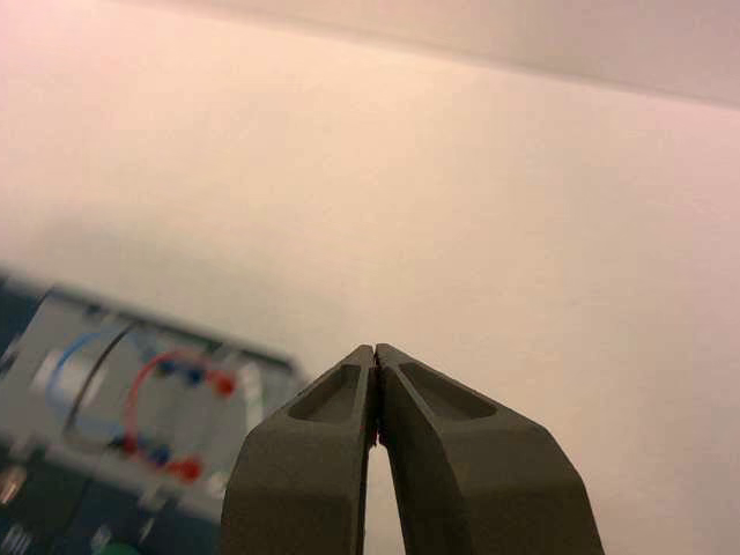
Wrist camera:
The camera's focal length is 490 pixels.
Report the depth value at the spot at x=355, y=123.
Around 54.0 cm

Distance of the spot at x=334, y=147 from the lens?
Around 52.6 cm

Does the spot at x=729, y=111 lie farther from the camera than the spot at x=64, y=337? Yes or no?
Yes

Estimate depth: the spot at x=615, y=263.
Around 46.5 cm

Guess how far the spot at x=532, y=186 is from the lens.
Around 50.2 cm

For this image, determine the depth of the spot at x=290, y=24.
Around 60.6 cm

The spot at x=729, y=111 is how far from the spot at x=615, y=263?
Around 23.8 cm

